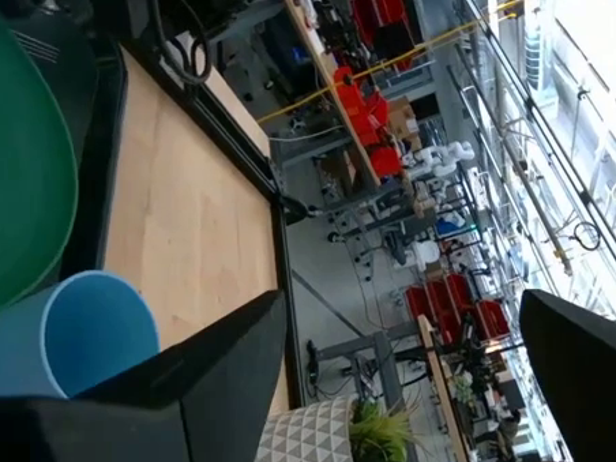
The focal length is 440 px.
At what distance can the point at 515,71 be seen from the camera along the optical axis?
4393mm

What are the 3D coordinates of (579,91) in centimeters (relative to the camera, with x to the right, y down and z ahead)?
(258.7, -132.6, 390.0)

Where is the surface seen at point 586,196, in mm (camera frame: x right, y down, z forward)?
(2616, -320, 3849)

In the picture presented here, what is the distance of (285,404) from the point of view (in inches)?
24.46

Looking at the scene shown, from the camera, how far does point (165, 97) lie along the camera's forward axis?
23.21 inches

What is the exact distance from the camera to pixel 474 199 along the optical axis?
4.626 m

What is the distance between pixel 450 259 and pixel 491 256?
44.5 centimetres

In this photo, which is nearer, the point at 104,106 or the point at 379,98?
the point at 104,106

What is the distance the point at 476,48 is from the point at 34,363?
521.5 centimetres

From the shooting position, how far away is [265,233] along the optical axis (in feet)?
2.453

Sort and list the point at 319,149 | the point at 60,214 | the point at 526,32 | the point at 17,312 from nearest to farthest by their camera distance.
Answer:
the point at 17,312 → the point at 60,214 → the point at 319,149 → the point at 526,32

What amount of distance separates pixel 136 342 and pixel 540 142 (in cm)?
490.1

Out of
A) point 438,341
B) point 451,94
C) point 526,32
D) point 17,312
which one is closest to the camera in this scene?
point 17,312

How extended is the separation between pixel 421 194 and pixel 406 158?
15.45 inches

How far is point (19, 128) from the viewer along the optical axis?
335 millimetres

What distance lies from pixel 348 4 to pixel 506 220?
2.999 metres

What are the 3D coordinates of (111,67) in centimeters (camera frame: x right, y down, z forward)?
(-20.2, -16.9, 47.9)

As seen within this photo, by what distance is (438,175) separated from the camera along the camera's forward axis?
135.41 inches

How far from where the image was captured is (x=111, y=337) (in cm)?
27.8

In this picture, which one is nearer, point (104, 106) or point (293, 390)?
point (104, 106)

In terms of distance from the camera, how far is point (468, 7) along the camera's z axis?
4535 millimetres

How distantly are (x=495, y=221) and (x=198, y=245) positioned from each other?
4.569 meters

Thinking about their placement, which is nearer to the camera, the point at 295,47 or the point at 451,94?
the point at 295,47
